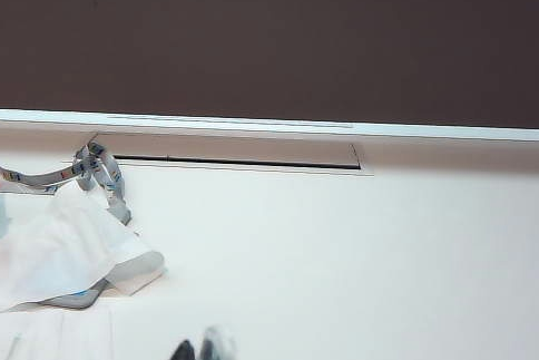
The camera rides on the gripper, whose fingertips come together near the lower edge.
Query: Need to know: does aligning with the card near [101, 283] require a leftward move of the jaws?
Result: yes
Query: What is the projected distance from the fingertips to the card near [101, 283] along the approach direction?
Result: about 22.9 cm
